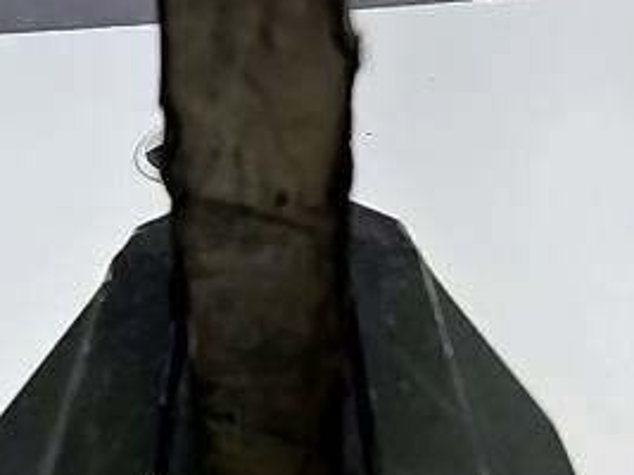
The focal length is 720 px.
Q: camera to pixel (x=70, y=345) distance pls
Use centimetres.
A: Approximately 6.9 cm.
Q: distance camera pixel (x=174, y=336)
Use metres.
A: Approximately 0.066 m.
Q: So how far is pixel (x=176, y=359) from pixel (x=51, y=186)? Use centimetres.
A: Roughly 22.8 cm.
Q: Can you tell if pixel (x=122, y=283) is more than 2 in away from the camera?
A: Yes.
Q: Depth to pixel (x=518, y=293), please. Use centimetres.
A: 20.9 cm.
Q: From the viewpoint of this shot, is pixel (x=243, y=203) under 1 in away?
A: No.
